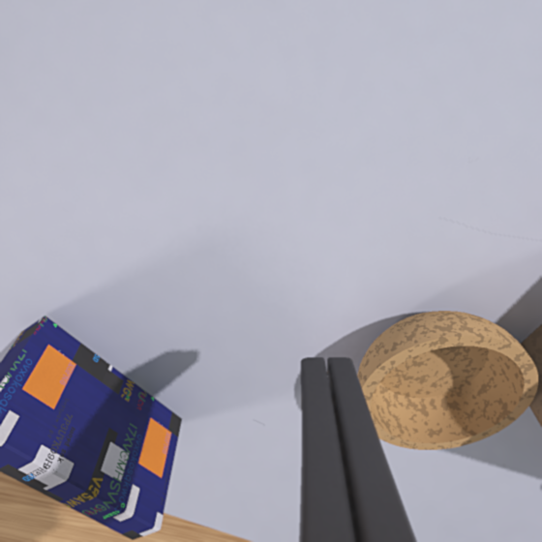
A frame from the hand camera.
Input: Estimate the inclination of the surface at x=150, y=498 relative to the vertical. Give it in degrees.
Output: around 0°
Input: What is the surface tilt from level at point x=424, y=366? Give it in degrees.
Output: around 0°
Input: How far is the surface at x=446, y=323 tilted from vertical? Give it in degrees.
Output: around 8°
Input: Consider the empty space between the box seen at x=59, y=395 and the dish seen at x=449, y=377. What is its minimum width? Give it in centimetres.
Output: around 9 centimeters
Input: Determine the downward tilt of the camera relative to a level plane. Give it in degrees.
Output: around 55°
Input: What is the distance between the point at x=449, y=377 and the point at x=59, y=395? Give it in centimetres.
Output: around 16 centimeters
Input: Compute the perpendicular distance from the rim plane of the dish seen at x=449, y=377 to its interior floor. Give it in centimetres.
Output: around 2 centimeters
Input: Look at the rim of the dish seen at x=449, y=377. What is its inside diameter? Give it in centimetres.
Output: around 6 centimeters
